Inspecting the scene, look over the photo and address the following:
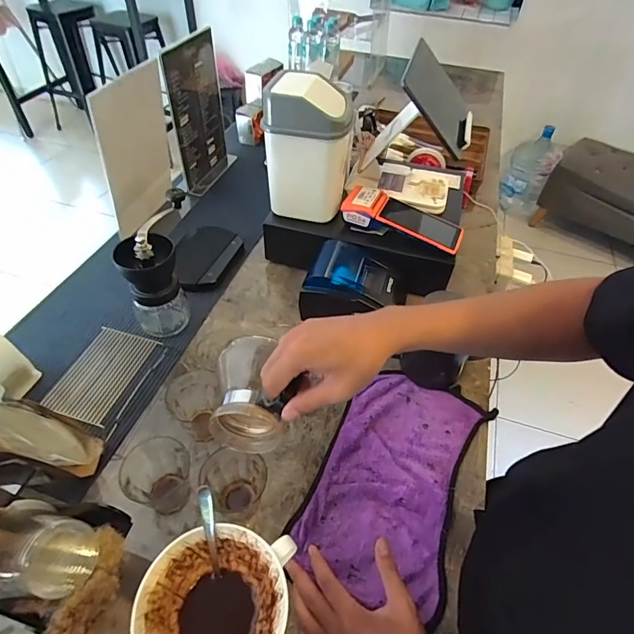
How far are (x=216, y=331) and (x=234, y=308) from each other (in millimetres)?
70

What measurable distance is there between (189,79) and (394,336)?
0.818 meters

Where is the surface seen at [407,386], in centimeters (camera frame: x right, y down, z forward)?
(14.4, 11.1, 66.6)

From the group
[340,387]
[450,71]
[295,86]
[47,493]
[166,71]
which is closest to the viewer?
[340,387]

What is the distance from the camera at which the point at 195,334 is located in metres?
0.736

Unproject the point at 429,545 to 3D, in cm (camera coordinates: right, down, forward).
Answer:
(13.8, 27.9, 51.0)

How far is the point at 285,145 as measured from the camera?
68.0cm

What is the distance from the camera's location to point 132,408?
622mm

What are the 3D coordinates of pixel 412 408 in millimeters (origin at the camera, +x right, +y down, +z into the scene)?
(145, 140, 638)

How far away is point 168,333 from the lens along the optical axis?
721mm

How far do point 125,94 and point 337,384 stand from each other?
93.2cm

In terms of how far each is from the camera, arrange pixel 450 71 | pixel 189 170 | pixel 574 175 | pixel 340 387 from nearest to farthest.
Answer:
pixel 340 387 → pixel 189 170 → pixel 450 71 → pixel 574 175

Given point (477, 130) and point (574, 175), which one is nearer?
point (477, 130)

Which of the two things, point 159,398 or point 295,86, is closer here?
point 159,398

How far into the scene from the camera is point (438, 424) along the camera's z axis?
0.621 m

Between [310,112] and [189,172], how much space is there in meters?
0.460

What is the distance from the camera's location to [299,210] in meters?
0.773

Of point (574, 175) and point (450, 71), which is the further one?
point (574, 175)

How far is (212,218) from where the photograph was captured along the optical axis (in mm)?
1019

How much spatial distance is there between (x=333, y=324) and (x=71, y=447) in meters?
0.395

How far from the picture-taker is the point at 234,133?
118.0 cm

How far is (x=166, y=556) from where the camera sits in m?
0.338

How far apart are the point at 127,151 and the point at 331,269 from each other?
69.0 centimetres
